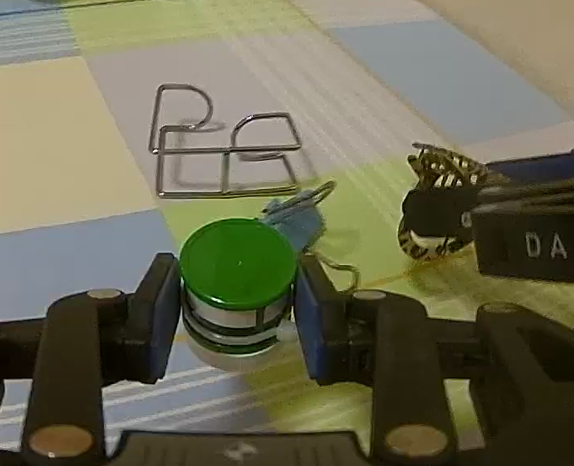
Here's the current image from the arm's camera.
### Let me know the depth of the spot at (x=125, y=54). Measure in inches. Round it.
14

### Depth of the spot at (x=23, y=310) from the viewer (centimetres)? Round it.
22

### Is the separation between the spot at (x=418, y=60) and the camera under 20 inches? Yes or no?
yes

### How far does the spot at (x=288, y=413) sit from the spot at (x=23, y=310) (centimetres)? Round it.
11

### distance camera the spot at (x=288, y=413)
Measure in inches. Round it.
8

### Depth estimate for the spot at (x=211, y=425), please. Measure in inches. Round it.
8

